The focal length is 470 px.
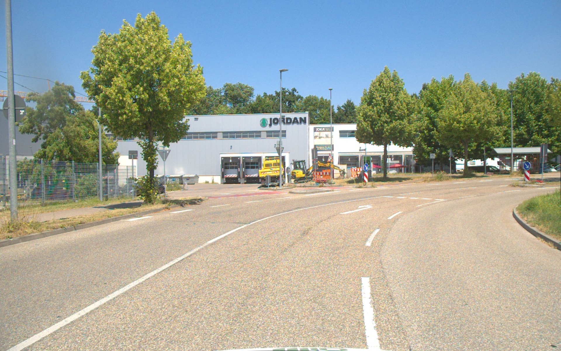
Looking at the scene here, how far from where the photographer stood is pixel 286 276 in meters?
6.74

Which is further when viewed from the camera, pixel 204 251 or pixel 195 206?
pixel 195 206

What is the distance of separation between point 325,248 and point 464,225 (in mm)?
5706

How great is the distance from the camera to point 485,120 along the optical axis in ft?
140

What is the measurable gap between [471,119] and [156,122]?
32243 millimetres

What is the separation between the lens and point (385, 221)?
570 inches

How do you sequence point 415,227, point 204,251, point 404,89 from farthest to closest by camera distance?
point 404,89, point 415,227, point 204,251

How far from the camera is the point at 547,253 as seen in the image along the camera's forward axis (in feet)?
29.1

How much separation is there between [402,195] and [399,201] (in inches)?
170

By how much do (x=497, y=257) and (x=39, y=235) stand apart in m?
9.42

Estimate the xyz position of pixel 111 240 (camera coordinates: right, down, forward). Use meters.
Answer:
(-3.74, 1.40, 10.18)

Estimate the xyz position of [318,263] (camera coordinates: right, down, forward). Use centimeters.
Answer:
(54, 143, 774)

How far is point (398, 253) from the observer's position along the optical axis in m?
8.79

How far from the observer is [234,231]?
39.4ft

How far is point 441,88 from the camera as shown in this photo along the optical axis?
55958 millimetres

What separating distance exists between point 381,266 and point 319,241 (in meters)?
2.76

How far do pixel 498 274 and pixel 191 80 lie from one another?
14893mm

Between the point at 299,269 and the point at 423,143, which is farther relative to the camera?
the point at 423,143

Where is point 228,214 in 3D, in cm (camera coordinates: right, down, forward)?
(-199, 139, 1657)

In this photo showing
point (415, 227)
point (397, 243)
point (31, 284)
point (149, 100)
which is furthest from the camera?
point (149, 100)

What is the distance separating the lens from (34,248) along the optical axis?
918 centimetres

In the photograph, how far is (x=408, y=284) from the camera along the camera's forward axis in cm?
653
